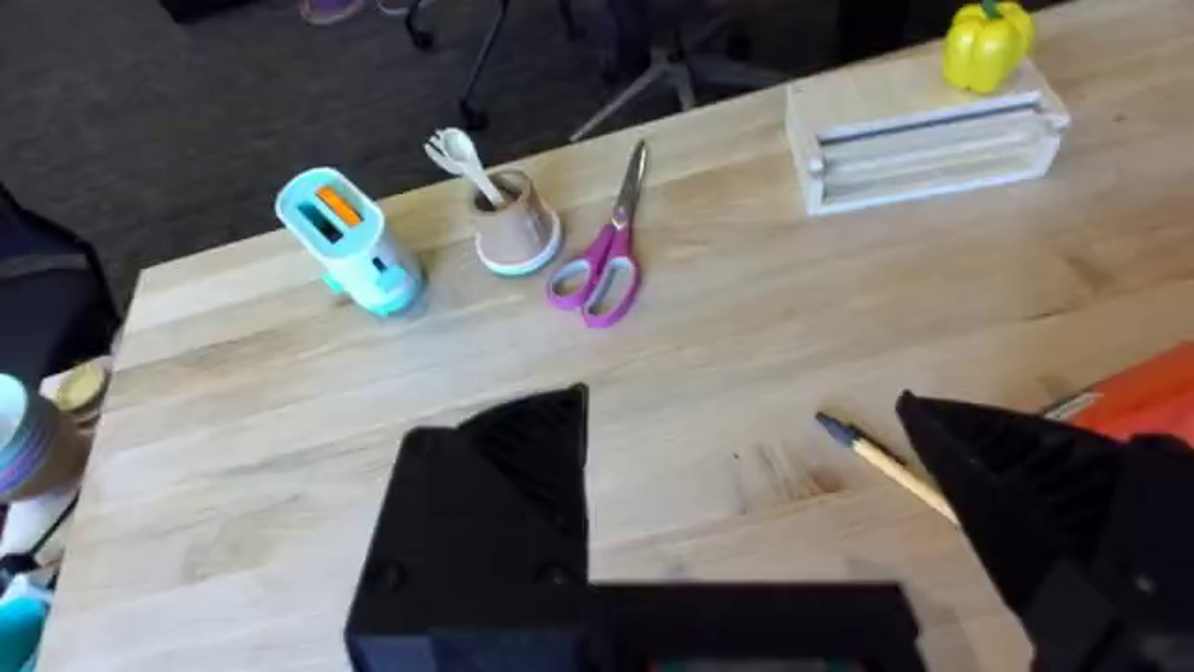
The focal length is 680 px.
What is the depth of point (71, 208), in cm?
226.3
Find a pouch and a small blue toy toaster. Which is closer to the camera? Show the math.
Pouch: pixel (1138, 404), depth ≈ 35.8 cm
Small blue toy toaster: pixel (349, 238), depth ≈ 54.1 cm
Comparison: 35.8 < 54.1
Closer: pouch
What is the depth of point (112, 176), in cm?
230.2
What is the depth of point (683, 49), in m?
1.699
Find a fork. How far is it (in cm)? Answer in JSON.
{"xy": [459, 155], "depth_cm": 55.0}
